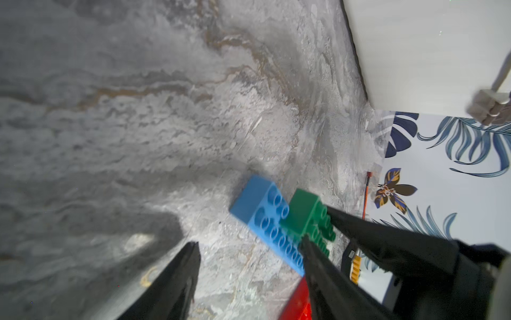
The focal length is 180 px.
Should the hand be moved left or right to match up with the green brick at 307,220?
The green brick at 307,220? right.
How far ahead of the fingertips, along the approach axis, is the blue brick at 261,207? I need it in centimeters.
Looks like 2.9 centimeters.
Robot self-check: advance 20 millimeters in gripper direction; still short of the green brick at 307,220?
Yes
